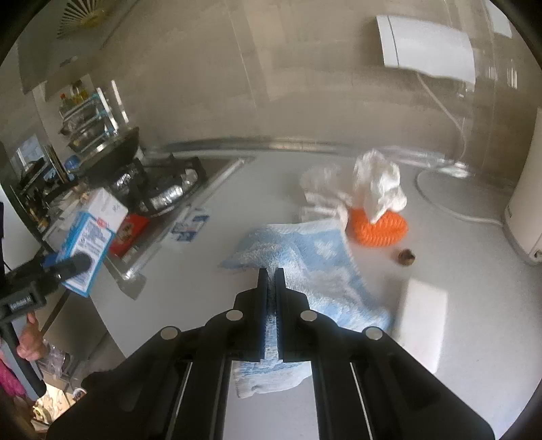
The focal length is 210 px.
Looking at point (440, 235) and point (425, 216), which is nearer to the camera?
point (440, 235)

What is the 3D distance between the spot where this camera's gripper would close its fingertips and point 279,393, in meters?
0.143

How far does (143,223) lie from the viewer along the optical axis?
1.369ft

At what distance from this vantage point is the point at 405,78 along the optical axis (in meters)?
0.272

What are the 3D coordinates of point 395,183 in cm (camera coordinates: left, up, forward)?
(-15.8, 5.0, 22.7)

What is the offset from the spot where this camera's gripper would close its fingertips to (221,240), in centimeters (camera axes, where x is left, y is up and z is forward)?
(8.3, 0.7, 21.4)

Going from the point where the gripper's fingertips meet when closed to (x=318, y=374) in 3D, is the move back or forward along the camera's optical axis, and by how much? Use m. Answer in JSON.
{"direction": "back", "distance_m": 0.079}

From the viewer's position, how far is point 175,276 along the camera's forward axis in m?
0.306

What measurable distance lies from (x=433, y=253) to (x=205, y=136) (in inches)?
28.76

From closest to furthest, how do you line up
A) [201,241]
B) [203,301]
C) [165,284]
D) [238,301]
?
[238,301] → [203,301] → [165,284] → [201,241]

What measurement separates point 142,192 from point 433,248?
73.3 centimetres

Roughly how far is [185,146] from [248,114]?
0.353m

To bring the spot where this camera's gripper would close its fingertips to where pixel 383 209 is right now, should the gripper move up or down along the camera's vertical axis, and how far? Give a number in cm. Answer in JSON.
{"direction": "up", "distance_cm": 5.3}

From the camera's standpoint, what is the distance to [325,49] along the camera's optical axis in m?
0.310

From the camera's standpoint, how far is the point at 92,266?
147 mm

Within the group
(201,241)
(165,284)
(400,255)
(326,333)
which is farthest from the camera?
(201,241)

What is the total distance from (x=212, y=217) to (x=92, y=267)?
0.262 m

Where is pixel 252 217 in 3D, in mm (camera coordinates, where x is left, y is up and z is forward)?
(32, 10, 370)

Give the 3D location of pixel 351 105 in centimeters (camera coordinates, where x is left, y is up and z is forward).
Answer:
(-17.7, 25.8, 38.3)

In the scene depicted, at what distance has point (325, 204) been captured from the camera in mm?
290

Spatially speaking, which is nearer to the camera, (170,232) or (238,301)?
(238,301)

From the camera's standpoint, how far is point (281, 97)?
0.449 m

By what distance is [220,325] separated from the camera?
72mm

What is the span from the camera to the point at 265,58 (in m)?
0.383

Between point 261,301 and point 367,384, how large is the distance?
0.198 feet

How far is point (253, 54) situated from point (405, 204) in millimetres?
466

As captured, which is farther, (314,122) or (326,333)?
(314,122)
